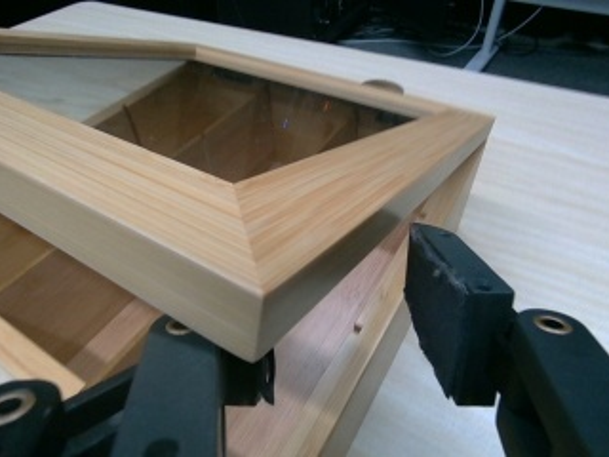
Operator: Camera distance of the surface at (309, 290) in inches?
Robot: 2.8
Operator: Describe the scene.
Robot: A light wooden box with inner dividers sits on a pale table, its lid with a clear window raised partly open. The black fingers of a gripper reach in from the bottom of the view, near a corner of the lid. The background is dark, with some cables and a pale metal leg visible.
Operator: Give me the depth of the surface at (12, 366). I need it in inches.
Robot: 5.9
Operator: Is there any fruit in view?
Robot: No, there is no fruit in view.
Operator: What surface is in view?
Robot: A pale, wood-grain tabletop.
